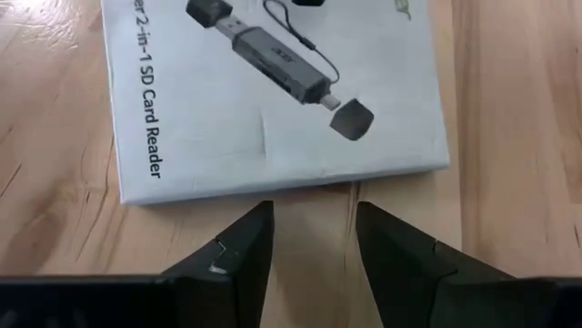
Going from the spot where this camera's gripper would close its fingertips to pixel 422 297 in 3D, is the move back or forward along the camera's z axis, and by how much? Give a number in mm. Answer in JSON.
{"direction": "back", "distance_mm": 45}

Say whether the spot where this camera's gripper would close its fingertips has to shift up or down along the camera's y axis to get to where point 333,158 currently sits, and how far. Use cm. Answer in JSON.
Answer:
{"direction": "up", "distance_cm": 2.2}

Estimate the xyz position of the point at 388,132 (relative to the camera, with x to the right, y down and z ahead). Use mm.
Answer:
(33, -12, 103)

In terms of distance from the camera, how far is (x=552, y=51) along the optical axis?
0.483 ft

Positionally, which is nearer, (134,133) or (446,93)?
(134,133)

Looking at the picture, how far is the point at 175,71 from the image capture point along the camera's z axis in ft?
0.329

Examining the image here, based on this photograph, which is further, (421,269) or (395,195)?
(395,195)

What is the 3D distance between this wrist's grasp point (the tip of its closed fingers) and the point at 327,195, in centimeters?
0.9

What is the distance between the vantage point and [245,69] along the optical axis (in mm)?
102

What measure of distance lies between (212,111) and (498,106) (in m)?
0.127

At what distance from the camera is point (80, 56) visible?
5.40 inches

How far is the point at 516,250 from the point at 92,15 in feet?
0.715

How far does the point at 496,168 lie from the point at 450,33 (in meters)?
0.074

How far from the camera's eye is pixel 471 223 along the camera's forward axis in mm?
113

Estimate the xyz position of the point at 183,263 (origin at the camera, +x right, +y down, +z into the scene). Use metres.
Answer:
(-0.024, 0.021, 0.063)

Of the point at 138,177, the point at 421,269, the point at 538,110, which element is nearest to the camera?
the point at 421,269

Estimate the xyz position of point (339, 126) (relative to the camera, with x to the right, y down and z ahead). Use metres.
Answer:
(0.016, -0.014, 0.101)

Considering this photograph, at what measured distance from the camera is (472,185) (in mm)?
118

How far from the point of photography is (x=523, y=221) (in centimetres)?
11.5

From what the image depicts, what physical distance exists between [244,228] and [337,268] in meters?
0.042

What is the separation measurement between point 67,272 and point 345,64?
0.123m

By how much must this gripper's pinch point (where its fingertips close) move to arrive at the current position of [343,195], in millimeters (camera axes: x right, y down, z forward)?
(9, -8, 3)

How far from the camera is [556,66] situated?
0.144 m

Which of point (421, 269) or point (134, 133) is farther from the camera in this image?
point (134, 133)

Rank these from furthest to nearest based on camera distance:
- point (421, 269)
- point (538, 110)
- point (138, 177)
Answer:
point (538, 110), point (138, 177), point (421, 269)

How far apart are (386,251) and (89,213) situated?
4.21 inches

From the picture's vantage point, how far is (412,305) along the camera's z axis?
0.227 ft
